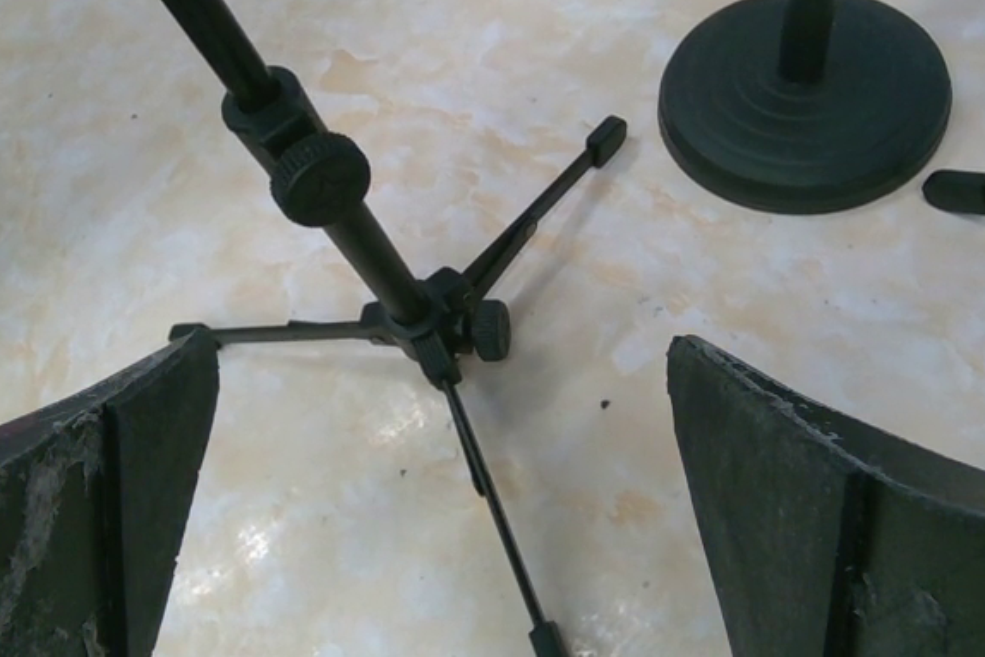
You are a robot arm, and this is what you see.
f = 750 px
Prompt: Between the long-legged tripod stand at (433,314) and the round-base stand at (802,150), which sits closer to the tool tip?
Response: The long-legged tripod stand

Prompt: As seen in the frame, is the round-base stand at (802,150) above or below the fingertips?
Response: Above

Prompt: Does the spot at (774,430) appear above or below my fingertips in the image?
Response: Below

